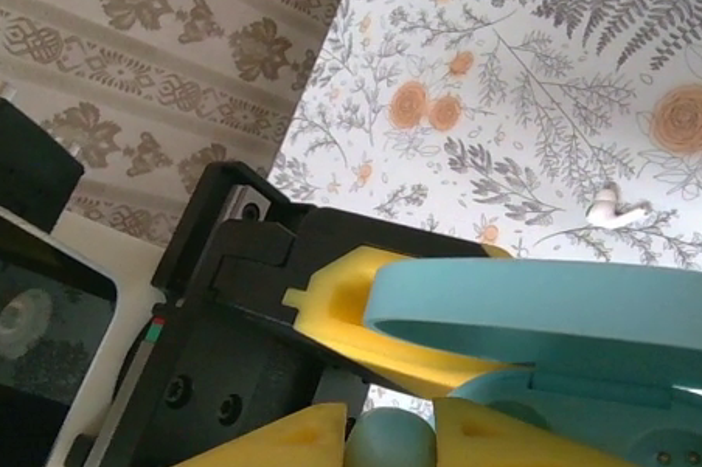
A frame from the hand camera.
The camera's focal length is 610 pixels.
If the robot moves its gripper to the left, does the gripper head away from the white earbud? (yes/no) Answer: yes
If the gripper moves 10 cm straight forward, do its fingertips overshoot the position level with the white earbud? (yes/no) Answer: no
